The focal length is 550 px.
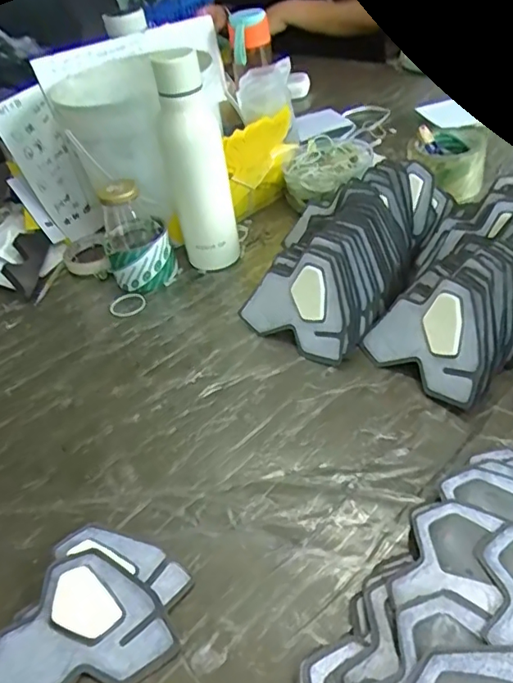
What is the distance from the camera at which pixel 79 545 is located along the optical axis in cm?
40.8

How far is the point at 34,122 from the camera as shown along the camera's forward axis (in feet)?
2.458

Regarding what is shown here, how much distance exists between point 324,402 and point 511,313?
17.8 centimetres

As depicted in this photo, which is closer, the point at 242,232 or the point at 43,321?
the point at 43,321

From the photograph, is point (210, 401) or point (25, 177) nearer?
point (210, 401)

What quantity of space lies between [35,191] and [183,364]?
1.283 ft

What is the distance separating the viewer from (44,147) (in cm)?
78.1

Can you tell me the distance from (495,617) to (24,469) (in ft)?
1.252

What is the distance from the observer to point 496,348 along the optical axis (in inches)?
18.12

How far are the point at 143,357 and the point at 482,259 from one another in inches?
13.74

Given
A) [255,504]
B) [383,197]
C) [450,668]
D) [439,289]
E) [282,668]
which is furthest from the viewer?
[383,197]

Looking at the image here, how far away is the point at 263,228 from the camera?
0.756m

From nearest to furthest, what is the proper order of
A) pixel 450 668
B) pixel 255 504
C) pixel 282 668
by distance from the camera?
pixel 450 668
pixel 282 668
pixel 255 504

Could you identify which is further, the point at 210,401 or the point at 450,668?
the point at 210,401

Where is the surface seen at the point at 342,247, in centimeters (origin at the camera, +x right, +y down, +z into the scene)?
(8.5, -9.2, 53.5)

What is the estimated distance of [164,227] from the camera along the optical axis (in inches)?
27.04

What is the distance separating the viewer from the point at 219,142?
0.630 metres

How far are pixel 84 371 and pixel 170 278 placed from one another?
0.177 meters

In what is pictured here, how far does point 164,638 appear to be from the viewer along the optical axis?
35.8 cm

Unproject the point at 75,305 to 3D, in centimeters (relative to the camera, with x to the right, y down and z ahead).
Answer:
(-22.4, -4.4, 67.8)

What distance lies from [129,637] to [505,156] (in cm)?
76.0

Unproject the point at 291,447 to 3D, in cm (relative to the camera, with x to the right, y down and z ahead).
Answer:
(3.0, 9.0, 46.6)

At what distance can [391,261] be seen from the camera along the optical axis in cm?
56.5
